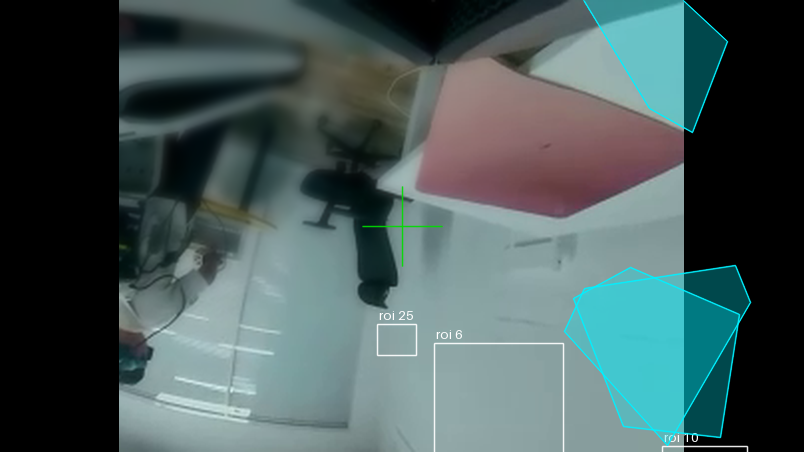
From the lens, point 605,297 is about 2.6 feet away.
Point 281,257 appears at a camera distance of 8.8 feet.
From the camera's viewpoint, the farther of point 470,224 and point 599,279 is point 470,224.
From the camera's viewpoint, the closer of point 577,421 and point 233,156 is point 577,421.
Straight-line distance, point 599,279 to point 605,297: 0.2 feet.
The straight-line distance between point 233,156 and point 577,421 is 9.7 feet.
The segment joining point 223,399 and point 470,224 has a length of 8.6 feet.
